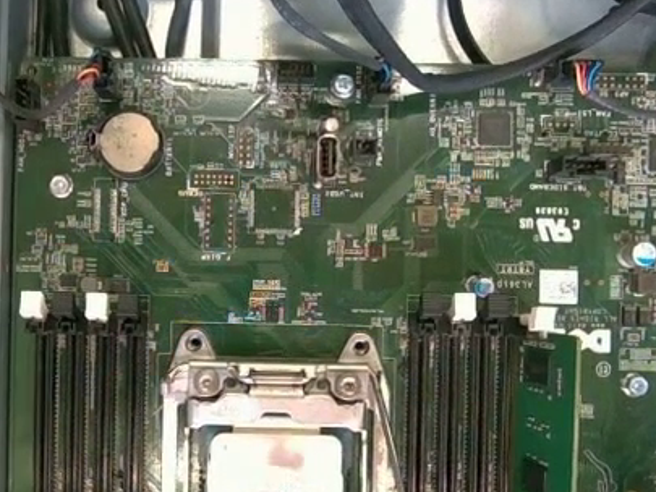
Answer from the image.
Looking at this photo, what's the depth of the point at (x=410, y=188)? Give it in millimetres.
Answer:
223 millimetres.
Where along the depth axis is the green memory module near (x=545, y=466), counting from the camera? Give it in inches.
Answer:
7.8 inches.
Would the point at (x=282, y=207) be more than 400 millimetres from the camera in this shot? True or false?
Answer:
False.
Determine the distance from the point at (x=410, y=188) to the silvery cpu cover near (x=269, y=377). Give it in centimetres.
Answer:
7.9 centimetres.
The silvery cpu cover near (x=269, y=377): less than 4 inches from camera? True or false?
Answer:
False.
